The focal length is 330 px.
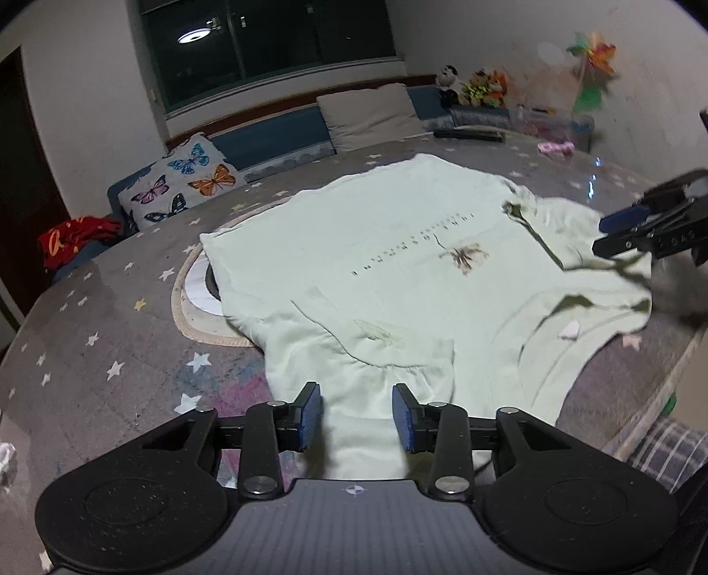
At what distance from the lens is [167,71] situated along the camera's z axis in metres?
1.74

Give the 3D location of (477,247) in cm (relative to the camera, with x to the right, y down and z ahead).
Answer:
(11.0, -5.8, 28.5)

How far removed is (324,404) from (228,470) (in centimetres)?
7.1

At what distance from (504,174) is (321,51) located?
8.815ft

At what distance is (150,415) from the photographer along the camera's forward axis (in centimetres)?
20.4

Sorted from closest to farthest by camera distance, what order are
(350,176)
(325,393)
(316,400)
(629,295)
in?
1. (316,400)
2. (325,393)
3. (629,295)
4. (350,176)

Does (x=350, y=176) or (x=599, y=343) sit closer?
(x=599, y=343)

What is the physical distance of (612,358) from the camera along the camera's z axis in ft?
0.56

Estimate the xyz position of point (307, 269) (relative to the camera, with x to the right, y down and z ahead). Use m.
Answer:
(-0.049, -0.040, 0.314)

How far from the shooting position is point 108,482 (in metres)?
0.05

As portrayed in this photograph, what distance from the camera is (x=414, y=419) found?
10.5 cm

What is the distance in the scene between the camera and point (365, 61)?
223.3 centimetres

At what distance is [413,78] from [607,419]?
2753 millimetres

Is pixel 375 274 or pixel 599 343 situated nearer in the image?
pixel 599 343

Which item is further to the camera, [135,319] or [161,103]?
[161,103]

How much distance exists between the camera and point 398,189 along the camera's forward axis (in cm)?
42.6

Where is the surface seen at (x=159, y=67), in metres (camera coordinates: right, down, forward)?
(-1.551, -1.910, 1.690)

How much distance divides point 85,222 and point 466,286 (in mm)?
1727

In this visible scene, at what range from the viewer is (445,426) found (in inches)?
3.51

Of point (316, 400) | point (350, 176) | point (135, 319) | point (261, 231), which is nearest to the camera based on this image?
point (316, 400)

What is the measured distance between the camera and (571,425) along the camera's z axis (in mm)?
148

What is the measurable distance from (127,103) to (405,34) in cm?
226.7

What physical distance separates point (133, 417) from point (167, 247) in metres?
0.34
